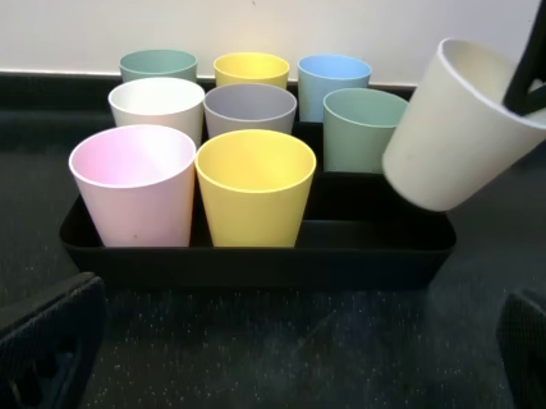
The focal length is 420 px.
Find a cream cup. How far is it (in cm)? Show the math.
Location: (463, 128)
Edge pixels: (415, 94), (504, 170)
Size in the image = sqrt((504 - 415)**2 + (170 - 94)**2) = 117 px
Physical size ~ 6.2 cm
Distance from the camera = focal length * physical size / size in the image = 420 * 6.2 / 117 = 22.3 cm
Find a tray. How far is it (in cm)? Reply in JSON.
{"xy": [264, 262], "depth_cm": 26.4}
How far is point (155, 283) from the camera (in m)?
0.273
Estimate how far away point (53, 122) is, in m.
0.473
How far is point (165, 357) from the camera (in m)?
0.238
